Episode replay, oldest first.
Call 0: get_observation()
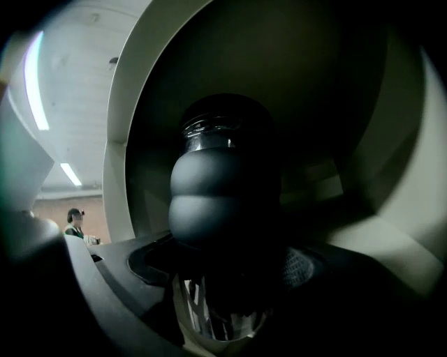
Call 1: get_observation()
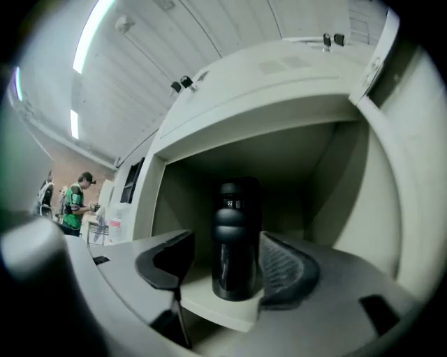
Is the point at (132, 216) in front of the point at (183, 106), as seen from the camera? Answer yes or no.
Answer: yes
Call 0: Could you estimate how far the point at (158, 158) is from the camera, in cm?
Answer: About 11.9 centimeters from the camera.
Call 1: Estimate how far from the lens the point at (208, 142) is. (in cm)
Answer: The depth is 12.4 centimeters.
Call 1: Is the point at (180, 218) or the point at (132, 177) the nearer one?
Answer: That would be the point at (180, 218).
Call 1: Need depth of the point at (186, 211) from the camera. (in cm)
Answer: That's 18.5 centimeters.
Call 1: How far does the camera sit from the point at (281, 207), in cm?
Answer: About 40.2 centimeters from the camera.
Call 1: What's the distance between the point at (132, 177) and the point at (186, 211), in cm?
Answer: Somewhere around 364.9 centimeters.
